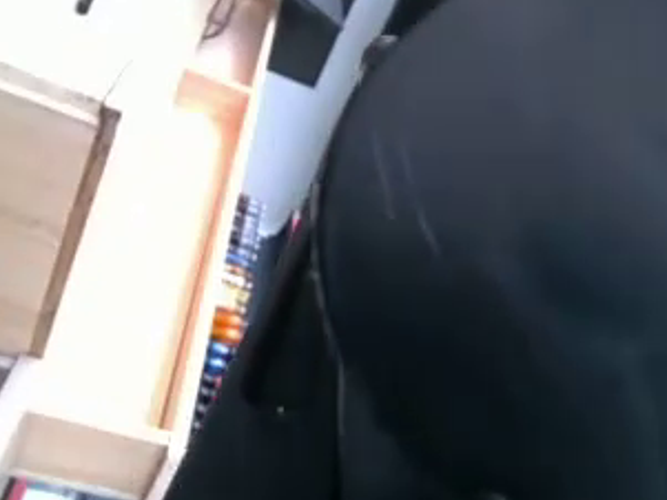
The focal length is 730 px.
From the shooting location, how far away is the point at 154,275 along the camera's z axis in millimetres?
1167

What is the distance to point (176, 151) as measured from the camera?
56.46 inches

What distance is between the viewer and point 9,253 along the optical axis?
0.739m

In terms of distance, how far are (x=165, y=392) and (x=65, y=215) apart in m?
0.348

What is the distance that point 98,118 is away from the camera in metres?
0.664

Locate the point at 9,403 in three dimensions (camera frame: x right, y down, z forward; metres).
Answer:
(-0.299, 0.143, 0.717)

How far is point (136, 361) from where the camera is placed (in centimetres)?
101.8

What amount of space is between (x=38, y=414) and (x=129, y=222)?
1.425 feet

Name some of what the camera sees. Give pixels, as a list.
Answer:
- dark rounded mass [617,273]

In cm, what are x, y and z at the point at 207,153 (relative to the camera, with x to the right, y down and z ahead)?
(-24.4, -19.2, 146.2)

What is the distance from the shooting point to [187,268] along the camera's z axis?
3.956 ft

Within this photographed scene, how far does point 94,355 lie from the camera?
1004mm

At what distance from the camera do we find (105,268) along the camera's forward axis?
1131 millimetres
